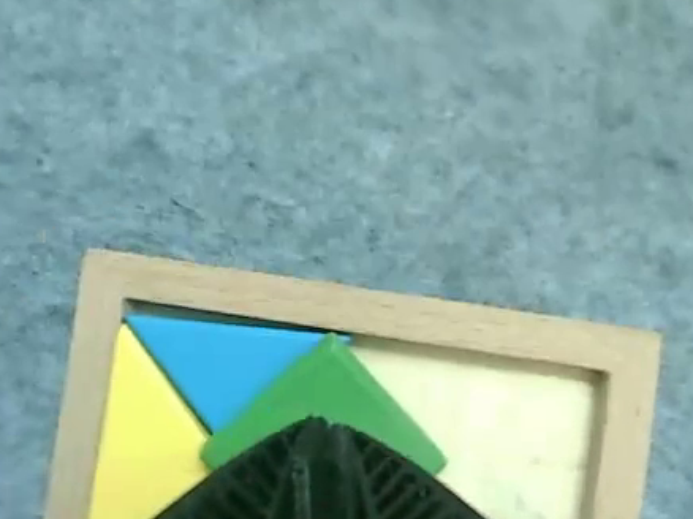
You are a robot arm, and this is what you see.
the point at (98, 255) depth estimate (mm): 164
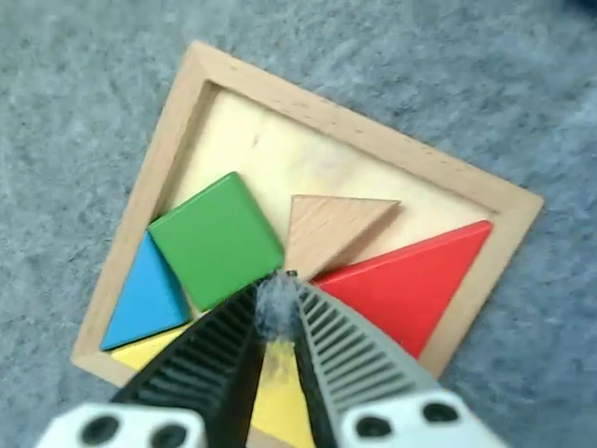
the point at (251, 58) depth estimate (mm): 139
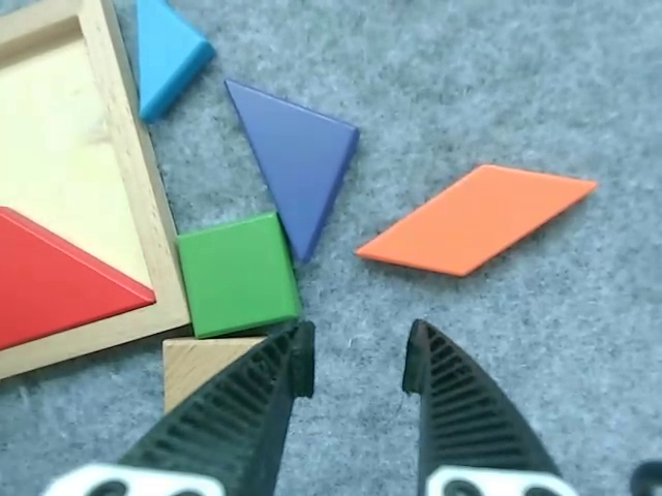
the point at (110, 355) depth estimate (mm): 170
